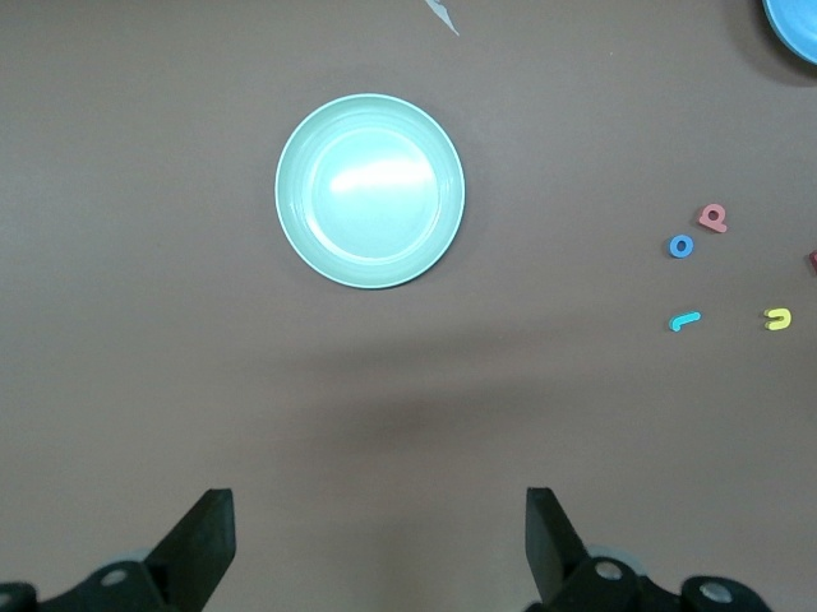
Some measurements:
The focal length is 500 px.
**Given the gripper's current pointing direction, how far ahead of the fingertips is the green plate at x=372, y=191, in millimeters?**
383 mm

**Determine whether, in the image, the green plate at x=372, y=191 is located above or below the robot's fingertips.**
above

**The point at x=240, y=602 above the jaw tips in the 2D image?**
no

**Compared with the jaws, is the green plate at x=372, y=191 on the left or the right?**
left

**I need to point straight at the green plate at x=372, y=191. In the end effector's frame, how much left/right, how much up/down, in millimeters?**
34 mm left and 158 mm up

